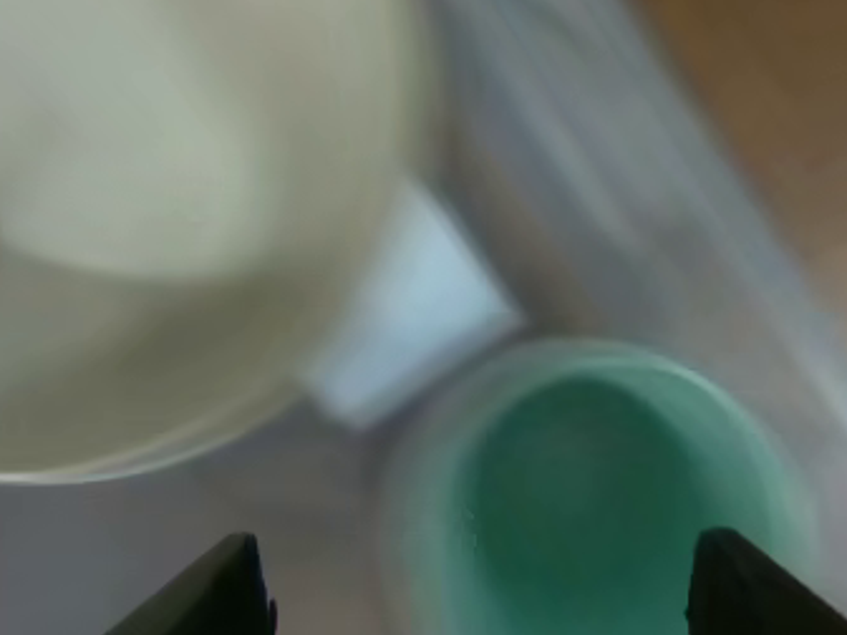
The distance from the camera to the mint cup at x=583, y=457 is 29 cm.
From the hand's current position, the mint cup at x=583, y=457 is to the right.
